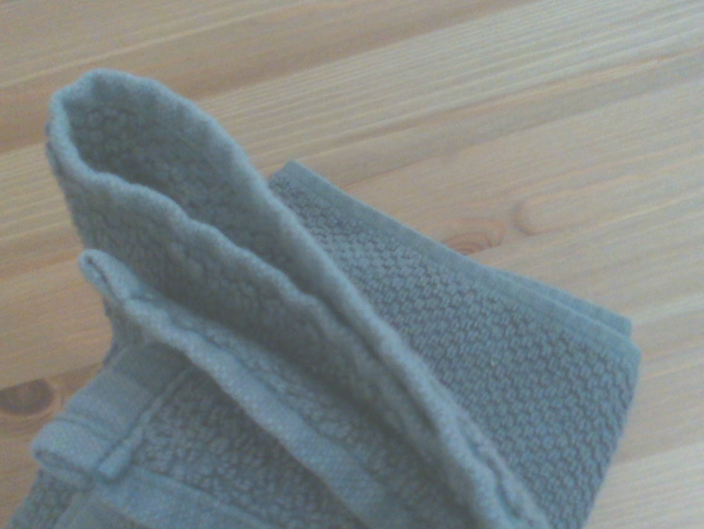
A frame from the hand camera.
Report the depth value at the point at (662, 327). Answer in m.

0.297 m

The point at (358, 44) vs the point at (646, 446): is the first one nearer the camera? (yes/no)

No

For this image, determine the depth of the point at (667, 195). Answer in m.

0.315 m

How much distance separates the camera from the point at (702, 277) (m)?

0.303 m

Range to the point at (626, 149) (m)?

0.323 m

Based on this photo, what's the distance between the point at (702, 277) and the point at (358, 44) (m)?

0.177 m

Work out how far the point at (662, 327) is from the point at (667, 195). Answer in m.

0.056 m

